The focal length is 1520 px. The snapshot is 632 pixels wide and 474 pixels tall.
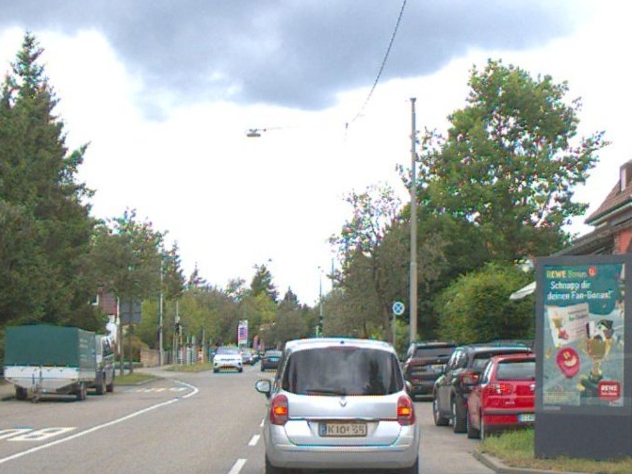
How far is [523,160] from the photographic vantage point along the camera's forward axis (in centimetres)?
6555

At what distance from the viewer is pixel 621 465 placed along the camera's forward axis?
17.8 metres

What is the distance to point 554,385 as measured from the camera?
767 inches

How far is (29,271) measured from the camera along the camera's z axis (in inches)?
2421

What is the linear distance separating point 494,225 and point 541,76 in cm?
764

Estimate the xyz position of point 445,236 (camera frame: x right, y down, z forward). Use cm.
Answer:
(555, -4, 6499)

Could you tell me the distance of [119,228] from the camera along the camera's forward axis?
6706 cm

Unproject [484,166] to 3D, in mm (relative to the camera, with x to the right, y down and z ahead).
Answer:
(7196, -2869, 64891)

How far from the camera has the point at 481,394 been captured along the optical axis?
24.6 m

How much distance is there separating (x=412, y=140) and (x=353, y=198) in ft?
26.7

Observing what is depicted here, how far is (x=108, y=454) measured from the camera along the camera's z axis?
21293 millimetres

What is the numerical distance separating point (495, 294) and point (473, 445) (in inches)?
1237

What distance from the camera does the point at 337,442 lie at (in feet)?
49.8

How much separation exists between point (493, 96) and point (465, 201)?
5824 mm

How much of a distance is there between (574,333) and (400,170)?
159ft

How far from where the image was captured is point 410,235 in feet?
238

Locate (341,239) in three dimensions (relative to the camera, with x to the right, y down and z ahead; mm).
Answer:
(1031, 104, 60193)
